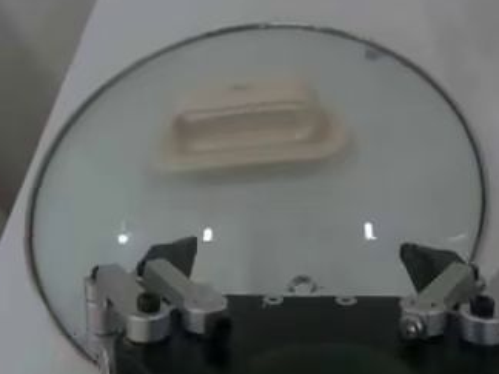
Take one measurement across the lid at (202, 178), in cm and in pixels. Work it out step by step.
Physical size ~ 28.3 cm
Edge pixels: (29, 205), (472, 137)
Apparent size = sqrt((472 - 29)**2 + (205 - 137)**2) = 448 px
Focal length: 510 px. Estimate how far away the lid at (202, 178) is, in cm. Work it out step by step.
Depth = focal length * physical size / apparent size = 510 * 28.3 / 448 = 32.2 cm
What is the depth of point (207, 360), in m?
0.135
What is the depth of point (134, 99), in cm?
37.1
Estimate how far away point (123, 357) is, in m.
0.136
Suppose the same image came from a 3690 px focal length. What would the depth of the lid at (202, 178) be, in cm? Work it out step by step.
Depth = focal length * physical size / apparent size = 3690 * 28.3 / 448 = 233.1 cm
